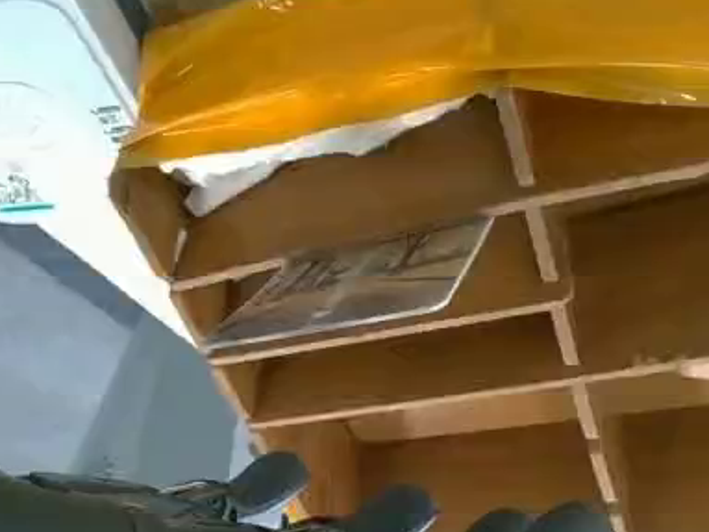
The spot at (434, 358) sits 0.23 m from the camera.
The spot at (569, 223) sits 0.23 m from the camera.
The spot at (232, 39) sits 0.22 m from the camera.
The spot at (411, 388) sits 0.22 m from the camera.
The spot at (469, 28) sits 0.18 m from the camera.
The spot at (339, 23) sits 0.20 m from the camera.
